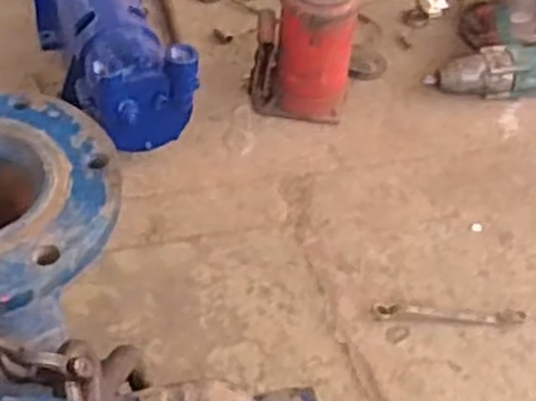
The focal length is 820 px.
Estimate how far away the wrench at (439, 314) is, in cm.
106.4
